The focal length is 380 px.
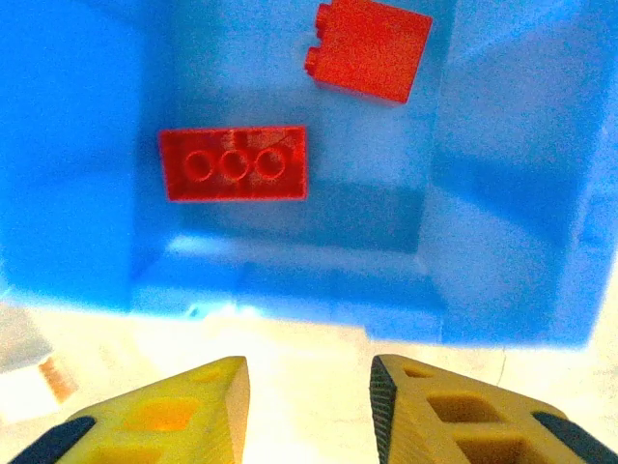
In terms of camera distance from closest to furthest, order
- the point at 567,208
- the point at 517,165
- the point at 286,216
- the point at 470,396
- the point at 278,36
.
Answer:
the point at 470,396 < the point at 567,208 < the point at 517,165 < the point at 278,36 < the point at 286,216

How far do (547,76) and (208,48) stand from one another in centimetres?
14.1

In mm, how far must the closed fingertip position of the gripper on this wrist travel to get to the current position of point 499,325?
64

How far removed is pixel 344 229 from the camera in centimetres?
19.6

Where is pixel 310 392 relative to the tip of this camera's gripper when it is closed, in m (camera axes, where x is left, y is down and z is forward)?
(-0.002, 0.061, 0.135)

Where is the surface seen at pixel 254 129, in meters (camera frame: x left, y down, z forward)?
(0.021, -0.045, 0.163)

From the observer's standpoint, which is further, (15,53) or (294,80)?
(294,80)

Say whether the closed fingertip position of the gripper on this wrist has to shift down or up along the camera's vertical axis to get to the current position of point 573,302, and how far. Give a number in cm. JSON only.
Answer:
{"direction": "up", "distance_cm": 1.8}

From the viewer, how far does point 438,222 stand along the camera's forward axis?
172 mm

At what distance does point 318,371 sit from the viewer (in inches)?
8.78

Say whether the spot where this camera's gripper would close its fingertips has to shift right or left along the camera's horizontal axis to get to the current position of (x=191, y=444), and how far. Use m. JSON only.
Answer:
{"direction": "left", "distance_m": 0.018}

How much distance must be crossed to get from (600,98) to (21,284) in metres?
0.148

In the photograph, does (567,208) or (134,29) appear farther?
(134,29)

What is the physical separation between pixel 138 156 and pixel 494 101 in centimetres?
13.6

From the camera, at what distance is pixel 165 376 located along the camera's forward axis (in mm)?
231

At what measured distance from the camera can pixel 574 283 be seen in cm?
9.1

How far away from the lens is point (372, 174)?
7.39 inches

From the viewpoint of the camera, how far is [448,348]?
0.701 ft

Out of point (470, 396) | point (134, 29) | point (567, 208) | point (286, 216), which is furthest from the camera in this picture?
point (286, 216)

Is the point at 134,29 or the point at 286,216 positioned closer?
the point at 134,29

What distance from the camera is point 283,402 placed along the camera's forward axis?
231 millimetres

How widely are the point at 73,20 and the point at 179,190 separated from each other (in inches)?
3.10

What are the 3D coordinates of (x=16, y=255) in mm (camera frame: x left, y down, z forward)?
(74, 6, 96)

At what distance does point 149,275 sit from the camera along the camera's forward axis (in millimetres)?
162

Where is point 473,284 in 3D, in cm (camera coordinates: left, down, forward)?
(-6.1, 1.8, 13.6)

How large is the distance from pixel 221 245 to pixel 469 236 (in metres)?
0.120
